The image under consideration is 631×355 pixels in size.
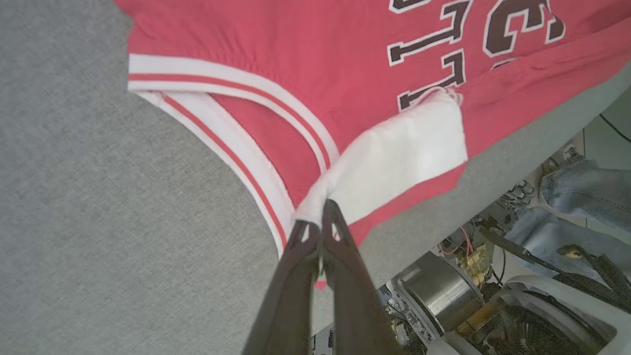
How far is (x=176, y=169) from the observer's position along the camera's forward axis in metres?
0.155

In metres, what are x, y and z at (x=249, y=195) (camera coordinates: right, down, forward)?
(-0.043, 0.012, 0.173)

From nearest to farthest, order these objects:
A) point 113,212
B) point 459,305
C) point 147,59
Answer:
point 147,59, point 113,212, point 459,305

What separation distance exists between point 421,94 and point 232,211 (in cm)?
15.2

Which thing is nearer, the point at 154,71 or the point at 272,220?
the point at 154,71

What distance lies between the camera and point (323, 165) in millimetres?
177

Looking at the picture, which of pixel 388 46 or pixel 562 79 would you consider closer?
pixel 388 46

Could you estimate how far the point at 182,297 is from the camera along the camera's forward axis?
0.182 meters

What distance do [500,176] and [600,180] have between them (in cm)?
72.7

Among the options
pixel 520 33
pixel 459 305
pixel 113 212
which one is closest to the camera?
pixel 113 212

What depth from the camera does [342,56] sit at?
0.520 feet

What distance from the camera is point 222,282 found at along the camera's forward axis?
0.189 metres

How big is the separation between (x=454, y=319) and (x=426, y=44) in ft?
1.461

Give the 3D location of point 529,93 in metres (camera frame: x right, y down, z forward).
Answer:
(0.178, -0.070, 0.211)

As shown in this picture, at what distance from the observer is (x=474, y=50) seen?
0.187 m

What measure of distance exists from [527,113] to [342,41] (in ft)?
0.585

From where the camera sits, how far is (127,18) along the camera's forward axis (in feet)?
0.422

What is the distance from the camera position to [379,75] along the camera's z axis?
170 mm

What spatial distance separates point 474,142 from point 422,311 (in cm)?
36.0

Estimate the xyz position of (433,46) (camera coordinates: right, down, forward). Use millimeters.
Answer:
(80, -89, 177)

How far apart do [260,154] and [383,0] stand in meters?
0.119

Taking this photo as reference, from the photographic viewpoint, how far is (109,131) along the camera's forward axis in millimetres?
139
